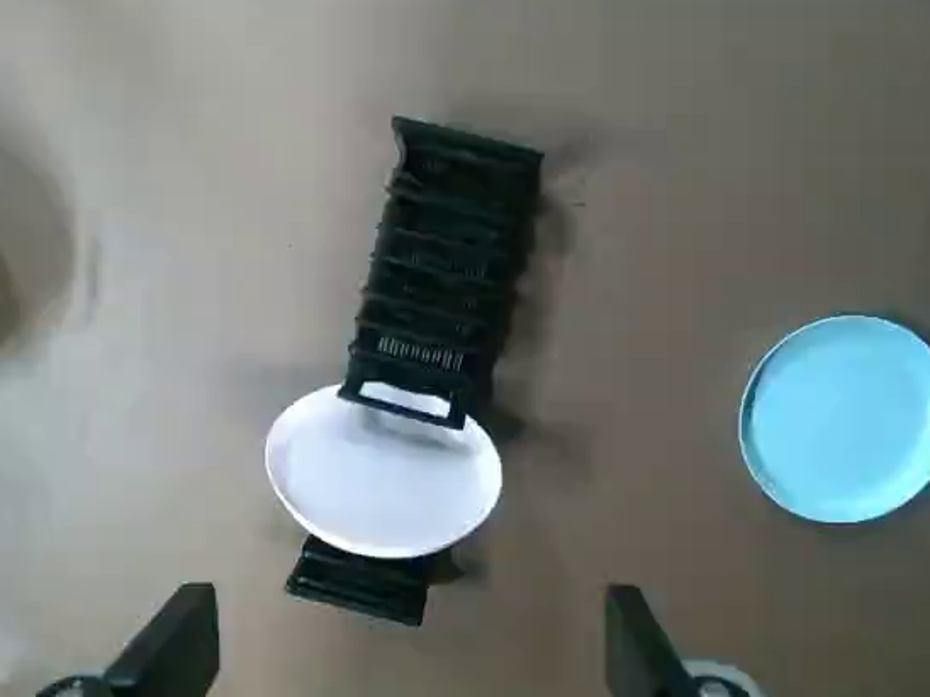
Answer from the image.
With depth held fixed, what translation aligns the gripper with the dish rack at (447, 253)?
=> Shift it 0.3 centimeters to the right and 9.8 centimeters up.
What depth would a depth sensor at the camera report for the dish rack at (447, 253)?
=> It's about 55.4 centimeters away.
